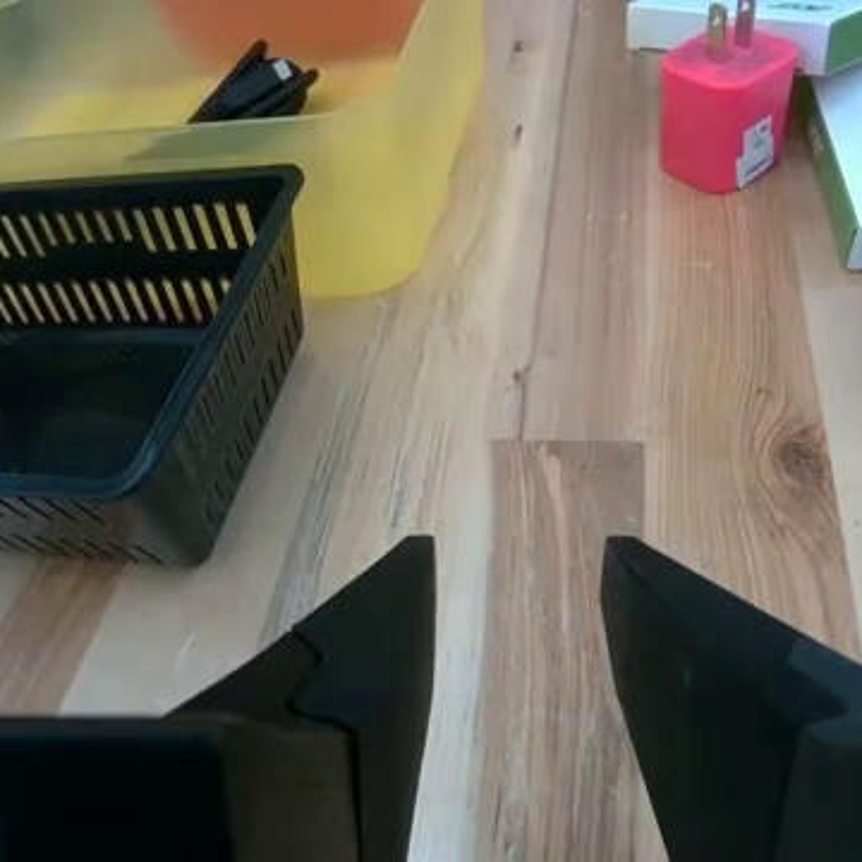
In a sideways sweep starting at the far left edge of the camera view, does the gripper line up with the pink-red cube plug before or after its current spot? After.
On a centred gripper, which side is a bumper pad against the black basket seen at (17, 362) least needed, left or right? Right.
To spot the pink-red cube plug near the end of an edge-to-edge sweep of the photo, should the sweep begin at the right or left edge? Left.
